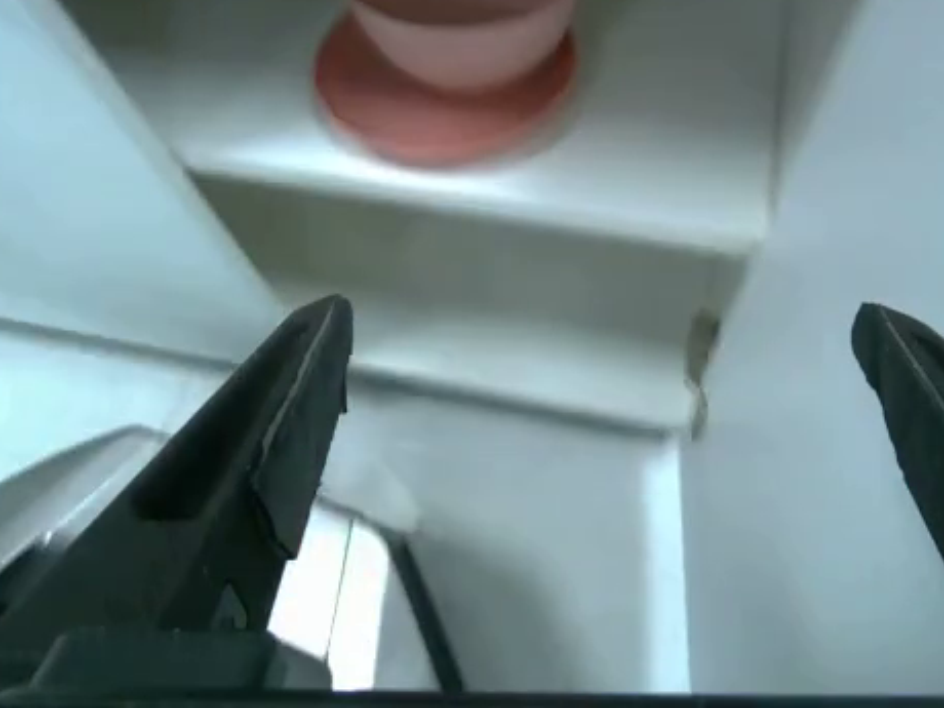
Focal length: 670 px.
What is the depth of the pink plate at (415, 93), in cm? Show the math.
True span ~ 15.9 cm
Opposite edges: (317, 85), (558, 105)
Span in pixels = sqrt((558 - 317)**2 + (105 - 85)**2) = 242 px
Depth = focal length * true span / span in pixels = 670 * 15.9 / 242 = 44.0 cm
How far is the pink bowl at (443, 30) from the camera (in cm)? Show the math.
True span ~ 12.0 cm
Opposite edges: (366, 30), (565, 30)
Span in pixels = 565 - 366 = 199 px
Depth = focal length * true span / span in pixels = 670 * 12.0 / 199 = 40.4 cm
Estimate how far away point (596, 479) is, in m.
0.749
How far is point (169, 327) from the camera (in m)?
0.654
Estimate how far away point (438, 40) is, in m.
0.382
